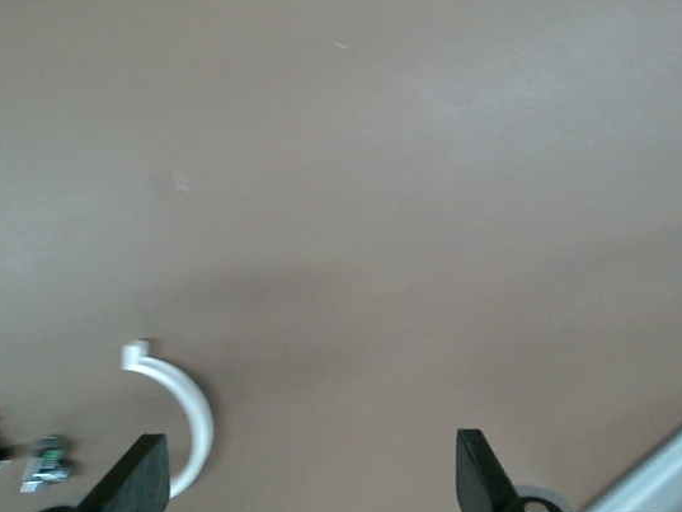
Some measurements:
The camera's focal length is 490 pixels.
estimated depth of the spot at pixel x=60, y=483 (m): 0.537
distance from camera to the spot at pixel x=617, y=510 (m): 0.510
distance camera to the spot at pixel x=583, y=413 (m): 0.519
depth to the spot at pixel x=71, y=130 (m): 0.487
